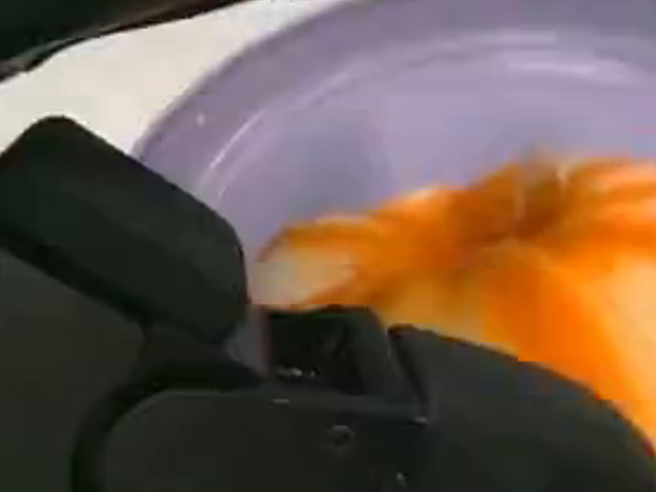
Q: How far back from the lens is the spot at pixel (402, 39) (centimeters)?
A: 26.0 centimeters
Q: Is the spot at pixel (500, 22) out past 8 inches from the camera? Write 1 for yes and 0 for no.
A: 1
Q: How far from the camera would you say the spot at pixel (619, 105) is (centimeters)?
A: 23.9 centimeters
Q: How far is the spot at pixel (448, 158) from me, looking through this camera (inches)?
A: 9.4 inches
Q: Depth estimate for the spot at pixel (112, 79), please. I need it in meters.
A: 0.297 meters
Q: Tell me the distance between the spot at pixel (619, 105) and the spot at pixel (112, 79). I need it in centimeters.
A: 15.5 centimeters
